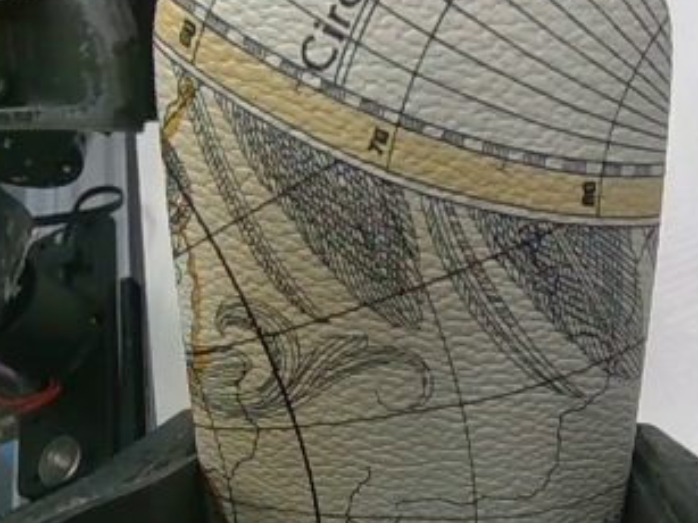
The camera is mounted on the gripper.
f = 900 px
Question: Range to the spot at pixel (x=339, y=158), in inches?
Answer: About 4.0 inches

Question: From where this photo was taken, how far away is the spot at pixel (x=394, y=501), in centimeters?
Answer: About 11.3 centimeters

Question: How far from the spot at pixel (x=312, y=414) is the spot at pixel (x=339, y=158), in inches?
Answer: About 1.3 inches

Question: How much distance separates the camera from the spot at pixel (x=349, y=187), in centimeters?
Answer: About 10.3 centimeters

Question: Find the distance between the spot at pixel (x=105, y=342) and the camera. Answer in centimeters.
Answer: About 57.1 centimeters

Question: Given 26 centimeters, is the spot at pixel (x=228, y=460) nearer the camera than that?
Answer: Yes

